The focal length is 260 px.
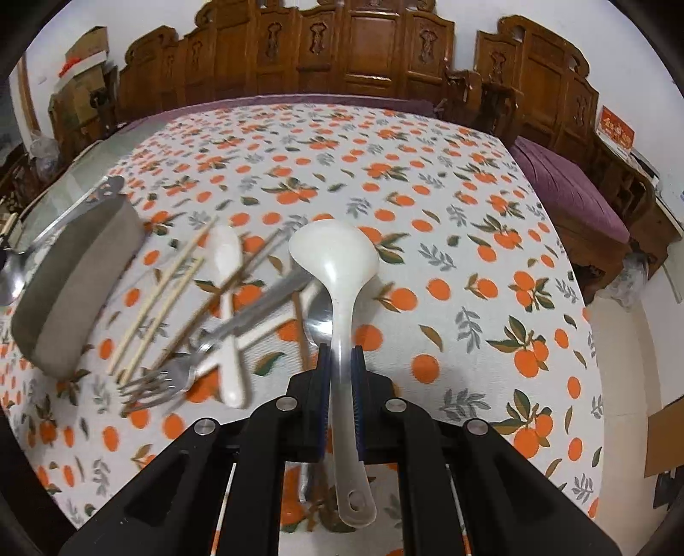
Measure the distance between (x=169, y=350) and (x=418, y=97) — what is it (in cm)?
122.2

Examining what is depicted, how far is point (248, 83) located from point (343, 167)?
3.817 ft

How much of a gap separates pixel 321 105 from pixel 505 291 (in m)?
0.541

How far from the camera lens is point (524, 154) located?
0.601m

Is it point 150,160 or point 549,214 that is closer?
point 150,160

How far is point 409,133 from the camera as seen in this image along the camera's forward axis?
400 mm

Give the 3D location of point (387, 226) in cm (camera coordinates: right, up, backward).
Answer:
(4.5, 6.0, -24.7)

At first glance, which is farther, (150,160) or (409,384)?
(150,160)

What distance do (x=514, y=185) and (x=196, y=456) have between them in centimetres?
46.5

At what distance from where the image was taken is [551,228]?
10.64 inches

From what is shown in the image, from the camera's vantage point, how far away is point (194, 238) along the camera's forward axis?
0.776ft

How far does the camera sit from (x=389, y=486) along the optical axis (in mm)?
123

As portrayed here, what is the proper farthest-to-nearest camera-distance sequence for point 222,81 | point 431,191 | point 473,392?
point 222,81 → point 431,191 → point 473,392

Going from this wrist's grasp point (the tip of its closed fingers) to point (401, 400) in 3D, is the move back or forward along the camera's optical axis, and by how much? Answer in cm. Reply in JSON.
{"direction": "back", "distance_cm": 4.8}

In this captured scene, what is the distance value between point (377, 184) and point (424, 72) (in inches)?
39.20

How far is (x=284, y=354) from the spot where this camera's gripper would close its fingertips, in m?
0.059

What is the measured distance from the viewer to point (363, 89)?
908 millimetres

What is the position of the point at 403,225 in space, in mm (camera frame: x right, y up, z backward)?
(63, 62, -249)

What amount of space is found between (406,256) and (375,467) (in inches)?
6.66

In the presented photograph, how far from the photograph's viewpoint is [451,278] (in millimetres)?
214

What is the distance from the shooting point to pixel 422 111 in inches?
31.68

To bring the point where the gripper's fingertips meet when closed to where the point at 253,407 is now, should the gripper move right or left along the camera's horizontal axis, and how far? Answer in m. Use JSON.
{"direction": "left", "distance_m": 0.057}

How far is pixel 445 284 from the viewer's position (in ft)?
0.688

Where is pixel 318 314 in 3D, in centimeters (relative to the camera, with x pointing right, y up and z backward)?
(-1.5, -1.8, -18.1)

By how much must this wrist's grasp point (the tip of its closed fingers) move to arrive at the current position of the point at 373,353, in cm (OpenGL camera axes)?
(2.2, -0.7, -4.5)

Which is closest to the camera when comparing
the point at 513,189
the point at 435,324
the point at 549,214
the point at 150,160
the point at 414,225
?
the point at 435,324

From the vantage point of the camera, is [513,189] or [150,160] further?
[150,160]
